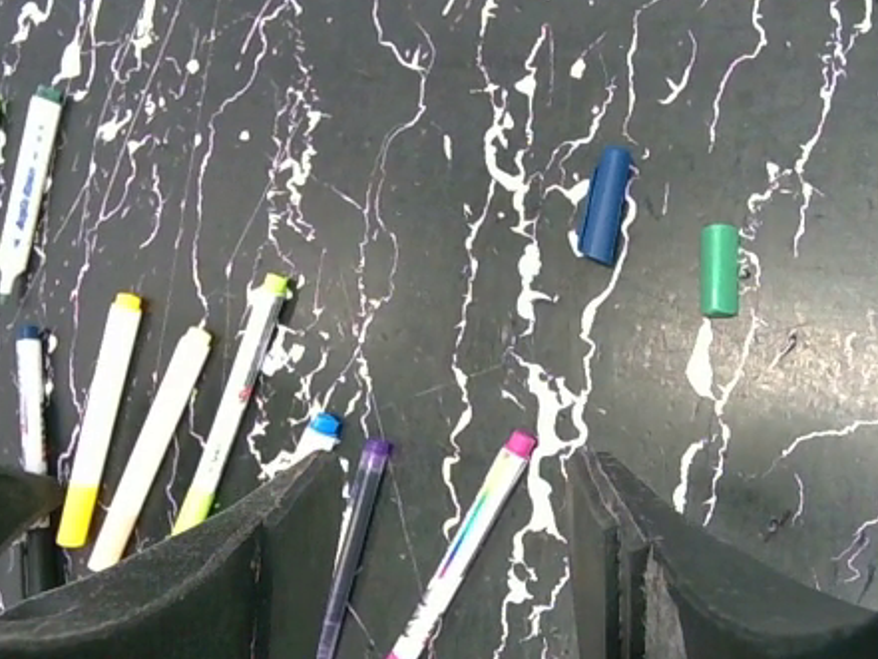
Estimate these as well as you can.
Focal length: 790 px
Query: Is the fingertip distance to the white marker near column 48, row 100 shorter than 49 cm?
(a) Yes
(b) No
Result: (a)
Query: How far forward of the tool tip is the blue cap near column 606, row 198, along the tool axis?
(a) 14.5 cm
(b) 4.2 cm
(c) 9.6 cm
(d) 6.3 cm
Result: (a)
Query: Should you shift left or right to be lined up with the blue cap near column 606, row 198?
(a) left
(b) right
Result: (b)
Query: After going 6 cm forward, am I still short of the green cap near column 721, row 243?
(a) No
(b) Yes
Result: (b)
Query: hmm, the green cap near column 721, row 243... left of my hand or right?
(a) left
(b) right
Result: (b)
